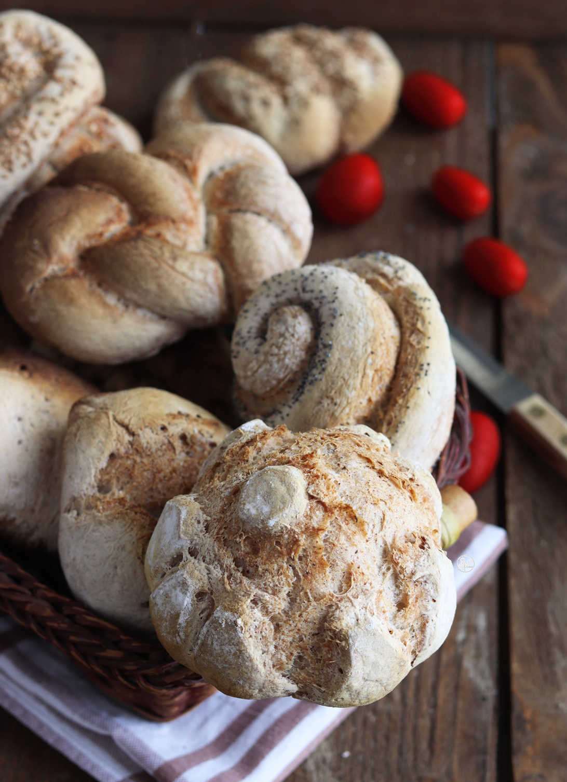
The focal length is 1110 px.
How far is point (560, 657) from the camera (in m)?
0.398
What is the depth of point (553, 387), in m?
0.459
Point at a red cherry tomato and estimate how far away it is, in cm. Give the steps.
Position in the image: (482, 451)
Edges: (471, 493), (488, 415)
Size in the image = √((488 - 471)² + (493 - 415)²) = 80 px
Real size ≈ 3.1 cm
Depth = focal length · real size / size in the image = 1110 · 3.1 / 80 = 43.0 cm
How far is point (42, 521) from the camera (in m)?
0.366
